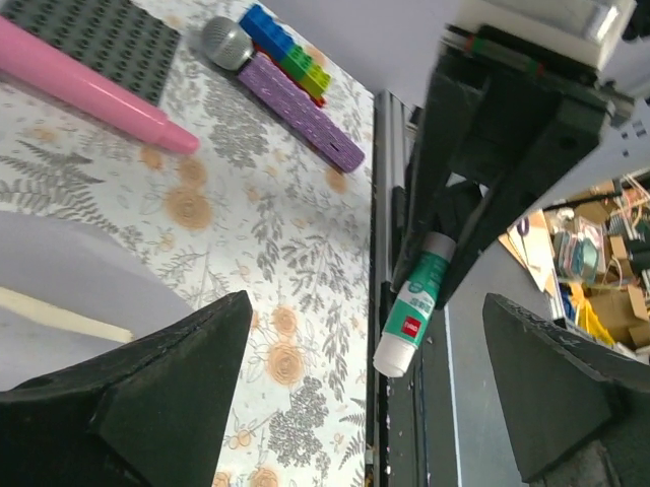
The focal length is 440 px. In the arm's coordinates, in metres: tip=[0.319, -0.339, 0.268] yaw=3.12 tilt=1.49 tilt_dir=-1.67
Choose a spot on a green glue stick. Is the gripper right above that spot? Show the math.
Green glue stick: pixel (411, 309)
Where the gripper would land: (120, 423)
Offset right in the image ~ 0.063 m
Offset up in the image ~ 0.030 m
Image right, in the arm's axes = (cos(yaw), sin(yaw)) = (cos(3.12), sin(3.12)) = (-1.000, 0.022)
Image up, in the arm's axes = (-sin(yaw), cos(yaw)) = (-0.022, -1.000)
Move = offset right * image right + offset up * image up = 0.063 * (-1.000, 0.022) + 0.030 * (-0.022, -1.000) = (-0.064, -0.029) m
New position = tip + move = (0.319, -0.339) + (-0.064, -0.029) = (0.255, -0.368) m
Distance to move = sqrt((-0.064)**2 + (-0.029)**2) = 0.070 m
Lined up (within 0.02 m)? 0.070 >= 0.02, so no
